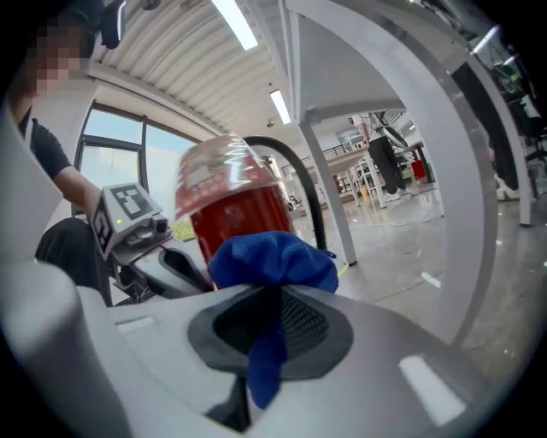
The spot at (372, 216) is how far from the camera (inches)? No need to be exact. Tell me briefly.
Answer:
47 inches.
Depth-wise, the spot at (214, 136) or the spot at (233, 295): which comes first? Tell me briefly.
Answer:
the spot at (233, 295)
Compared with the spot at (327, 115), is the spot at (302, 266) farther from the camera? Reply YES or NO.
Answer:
NO
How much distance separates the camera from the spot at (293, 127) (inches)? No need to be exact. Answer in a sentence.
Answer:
It's about 148 inches away.
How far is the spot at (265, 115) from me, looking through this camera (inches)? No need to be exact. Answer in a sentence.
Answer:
The spot at (265, 115) sits about 112 inches away.
